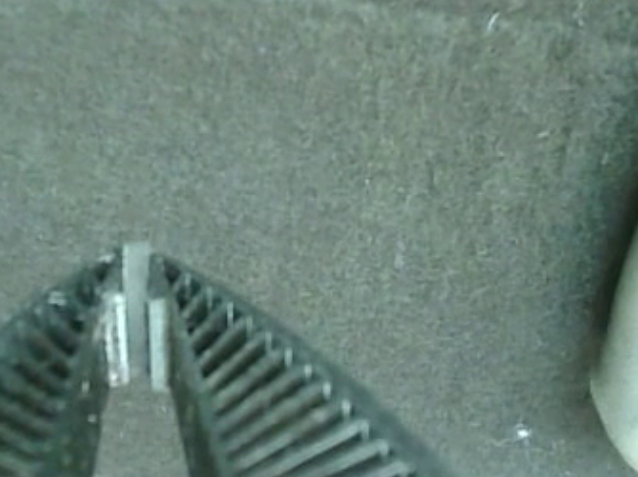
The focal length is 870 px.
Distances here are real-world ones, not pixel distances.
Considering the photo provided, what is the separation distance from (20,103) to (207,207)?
42 mm

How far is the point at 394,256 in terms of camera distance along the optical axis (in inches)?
7.21

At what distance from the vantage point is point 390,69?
16.1 cm

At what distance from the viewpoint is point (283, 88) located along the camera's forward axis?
0.160m

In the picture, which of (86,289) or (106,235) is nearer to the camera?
(86,289)

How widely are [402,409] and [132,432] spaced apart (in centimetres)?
6.2

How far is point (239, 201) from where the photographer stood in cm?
17.2

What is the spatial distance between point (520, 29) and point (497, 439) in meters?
0.100

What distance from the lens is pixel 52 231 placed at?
17.1cm

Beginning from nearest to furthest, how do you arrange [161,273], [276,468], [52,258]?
1. [276,468]
2. [161,273]
3. [52,258]

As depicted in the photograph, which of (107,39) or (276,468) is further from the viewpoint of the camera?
(107,39)

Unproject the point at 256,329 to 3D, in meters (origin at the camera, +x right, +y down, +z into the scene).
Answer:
(-0.008, 0.011, 0.111)

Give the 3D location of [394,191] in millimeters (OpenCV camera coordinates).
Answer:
(15, -9, 175)

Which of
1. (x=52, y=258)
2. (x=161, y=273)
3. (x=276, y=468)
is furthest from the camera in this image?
(x=52, y=258)

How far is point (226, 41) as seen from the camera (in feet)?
0.505

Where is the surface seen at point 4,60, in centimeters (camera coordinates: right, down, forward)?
(-5.7, -3.2, 15.0)

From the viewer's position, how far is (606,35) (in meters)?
0.162

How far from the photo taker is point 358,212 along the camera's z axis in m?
0.177

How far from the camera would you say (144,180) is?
167 millimetres

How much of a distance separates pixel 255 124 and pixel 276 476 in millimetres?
86

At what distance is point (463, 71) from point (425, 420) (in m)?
0.085

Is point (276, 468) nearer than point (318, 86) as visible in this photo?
Yes
